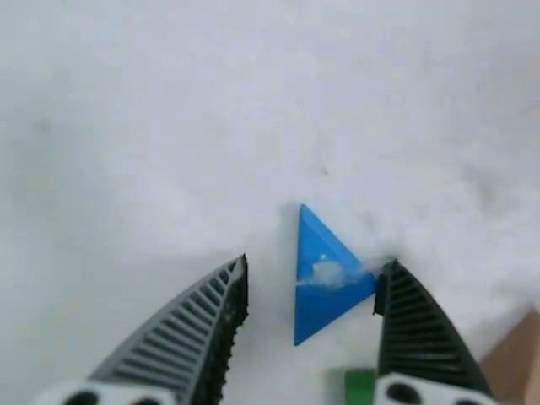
1. From the camera's point of view, is pixel [403, 330] more than 0.05 m away? Return a boolean.
True
2. From the camera's point of view, is pixel [81, 276] more than 0.3 m away? Return a boolean.
False
3. From the camera's point of view, is pixel [353, 168] more than 0.2 m away? Return a boolean.
False
4. From the camera's point of view, is pixel [513, 326] more than 0.2 m away? Return a boolean.
False
5. From the camera's point of view, is pixel [475, 240] more than 0.05 m away? Return a boolean.
True
